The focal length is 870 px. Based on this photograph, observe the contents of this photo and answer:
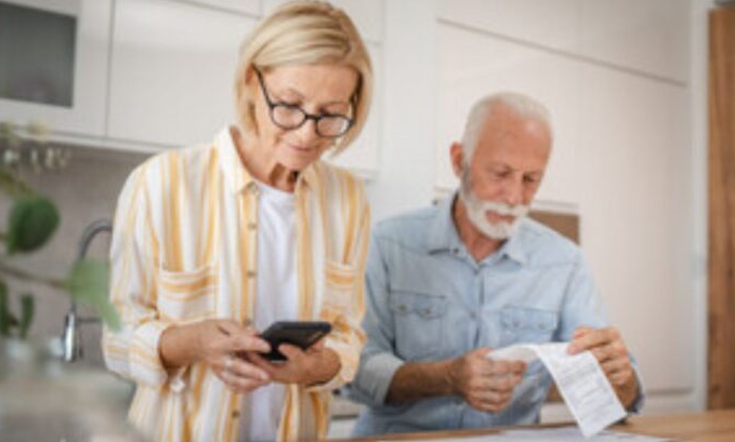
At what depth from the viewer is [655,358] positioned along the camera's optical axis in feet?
11.8

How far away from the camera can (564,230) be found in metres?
3.28

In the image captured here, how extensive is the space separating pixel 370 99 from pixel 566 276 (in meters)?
0.72

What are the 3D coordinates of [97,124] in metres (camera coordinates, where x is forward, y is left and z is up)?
(2.35, 0.73, 0.26)

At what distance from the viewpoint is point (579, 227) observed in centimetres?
337

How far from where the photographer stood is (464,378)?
164 centimetres

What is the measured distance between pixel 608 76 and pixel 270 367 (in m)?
2.62

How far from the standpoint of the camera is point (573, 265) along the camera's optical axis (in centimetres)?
199

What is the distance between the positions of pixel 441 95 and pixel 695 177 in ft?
4.65

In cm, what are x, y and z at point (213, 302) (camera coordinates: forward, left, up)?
(144, 25, -13)

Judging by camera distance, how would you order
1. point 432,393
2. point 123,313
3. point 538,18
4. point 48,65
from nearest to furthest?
point 123,313 < point 432,393 < point 48,65 < point 538,18

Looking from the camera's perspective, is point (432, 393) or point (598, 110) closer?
point (432, 393)

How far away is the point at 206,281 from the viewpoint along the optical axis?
1.43m

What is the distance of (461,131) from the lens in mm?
3026

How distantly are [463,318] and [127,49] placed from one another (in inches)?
47.9

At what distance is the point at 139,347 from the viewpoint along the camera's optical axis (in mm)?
1299

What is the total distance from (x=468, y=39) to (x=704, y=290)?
1.57 m

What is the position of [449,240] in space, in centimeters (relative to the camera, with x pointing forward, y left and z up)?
(197, -19, -4)

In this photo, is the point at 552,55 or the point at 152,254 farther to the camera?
the point at 552,55

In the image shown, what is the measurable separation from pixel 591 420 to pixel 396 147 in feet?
5.23

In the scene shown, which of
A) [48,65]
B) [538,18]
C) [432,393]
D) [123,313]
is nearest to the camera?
[123,313]

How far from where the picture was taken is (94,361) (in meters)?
2.55
